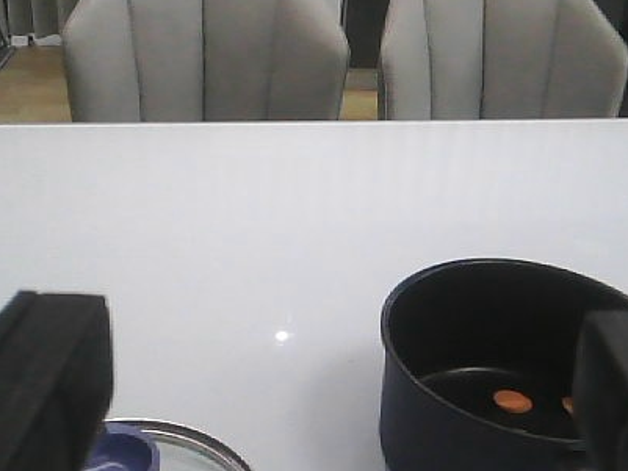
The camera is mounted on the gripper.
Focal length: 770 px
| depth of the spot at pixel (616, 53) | 136 cm |
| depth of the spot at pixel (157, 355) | 55 cm |
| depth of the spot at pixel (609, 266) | 68 cm |
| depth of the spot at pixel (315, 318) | 59 cm |
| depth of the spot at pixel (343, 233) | 71 cm |
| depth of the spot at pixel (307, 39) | 133 cm |
